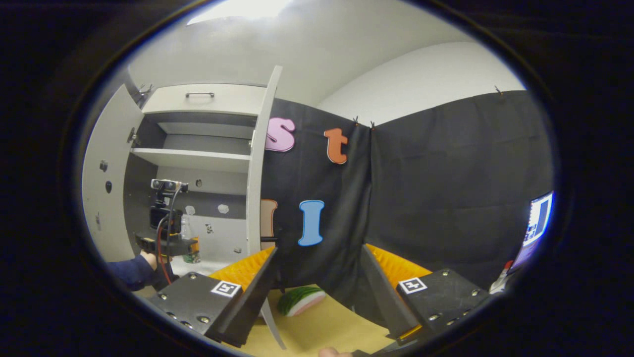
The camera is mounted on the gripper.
(1) From the viewpoint of this shot, is the handle @ [199, 94] under 0.3 meters away? True or false?
Solution: False.
(2) Which is the closer of the two, the point at [315, 196] or the point at [338, 120]?
Solution: The point at [315, 196].
(3) farther from camera: the flat green-and-pink coaster @ [299, 300] or the point at [348, 173]?
Solution: The point at [348, 173].
